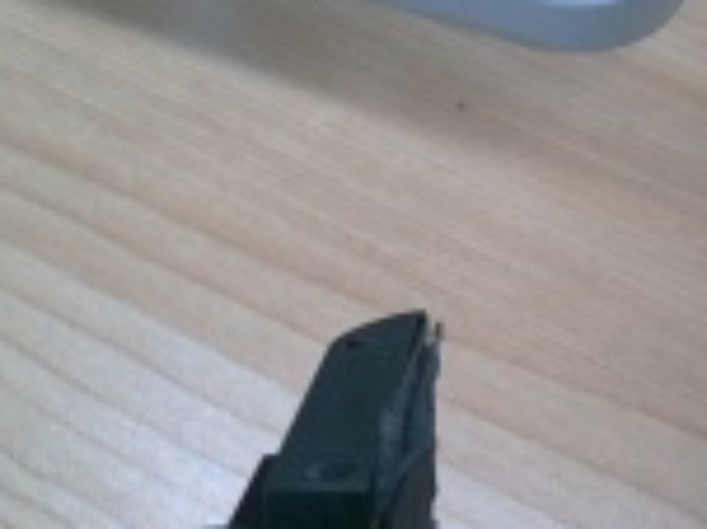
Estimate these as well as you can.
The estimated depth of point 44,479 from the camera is 180 millimeters.
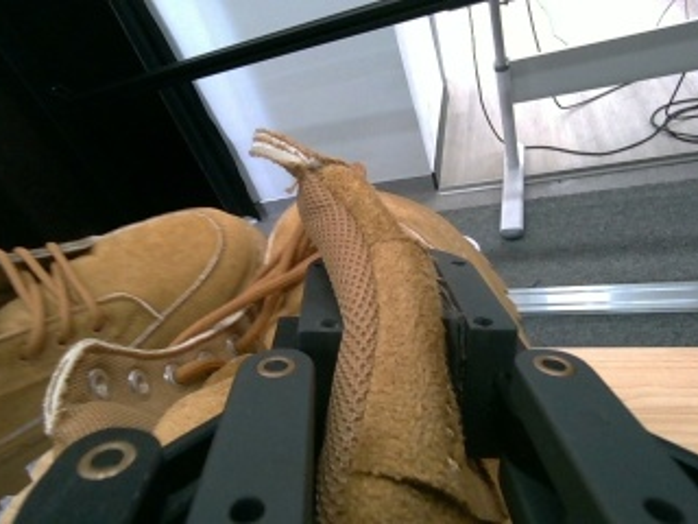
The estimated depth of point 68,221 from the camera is 1249 millimeters.
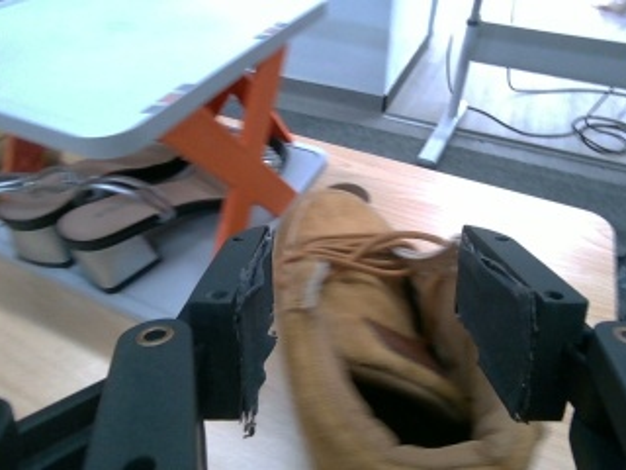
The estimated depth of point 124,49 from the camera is 283 millimeters.
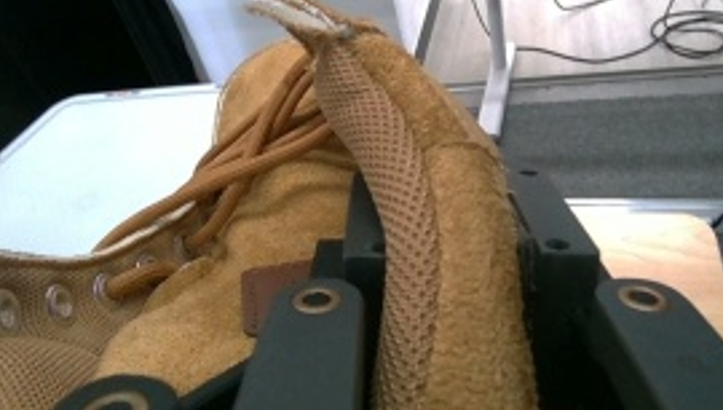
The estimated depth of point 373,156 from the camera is 90 millimeters.
